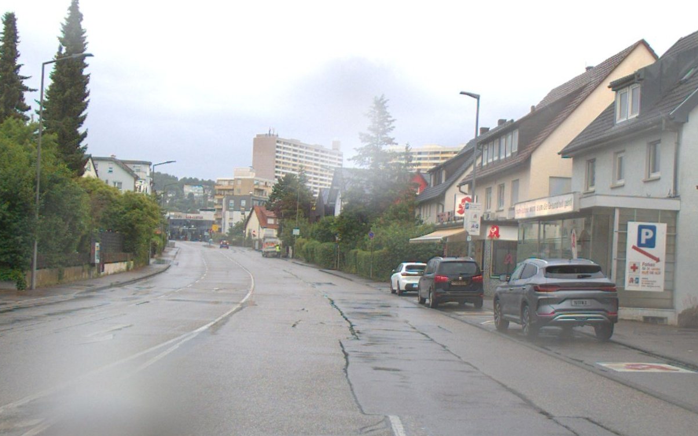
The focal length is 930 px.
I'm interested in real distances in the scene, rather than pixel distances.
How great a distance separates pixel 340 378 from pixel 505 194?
38403mm

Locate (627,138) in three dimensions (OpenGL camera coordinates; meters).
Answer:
(9.82, 2.67, -33.28)

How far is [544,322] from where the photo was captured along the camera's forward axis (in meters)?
19.9

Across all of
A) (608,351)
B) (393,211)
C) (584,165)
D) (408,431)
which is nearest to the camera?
(408,431)

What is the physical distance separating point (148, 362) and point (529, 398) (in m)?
5.76

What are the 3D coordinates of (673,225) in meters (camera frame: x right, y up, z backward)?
(9.75, -0.22, -28.27)

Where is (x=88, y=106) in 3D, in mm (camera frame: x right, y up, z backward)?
(-15873, 6491, -57118)

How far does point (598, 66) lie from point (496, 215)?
935 centimetres

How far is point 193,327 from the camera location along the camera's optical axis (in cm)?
2069

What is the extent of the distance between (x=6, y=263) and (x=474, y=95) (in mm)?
19171

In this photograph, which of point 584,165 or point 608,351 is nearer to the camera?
point 608,351

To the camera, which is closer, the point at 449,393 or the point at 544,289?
the point at 449,393

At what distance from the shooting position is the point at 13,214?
3461 centimetres

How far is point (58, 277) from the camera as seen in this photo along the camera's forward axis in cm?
4098

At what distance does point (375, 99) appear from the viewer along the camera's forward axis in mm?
80396

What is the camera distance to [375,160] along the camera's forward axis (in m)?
79.5

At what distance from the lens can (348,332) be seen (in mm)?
20493

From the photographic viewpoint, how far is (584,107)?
45.3 m

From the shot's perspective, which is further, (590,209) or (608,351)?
(590,209)

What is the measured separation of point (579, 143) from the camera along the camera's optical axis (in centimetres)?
3685

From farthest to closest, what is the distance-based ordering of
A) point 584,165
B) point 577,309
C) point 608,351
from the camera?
1. point 584,165
2. point 577,309
3. point 608,351

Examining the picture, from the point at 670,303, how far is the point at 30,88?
192 feet

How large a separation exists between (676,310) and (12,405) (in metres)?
23.5
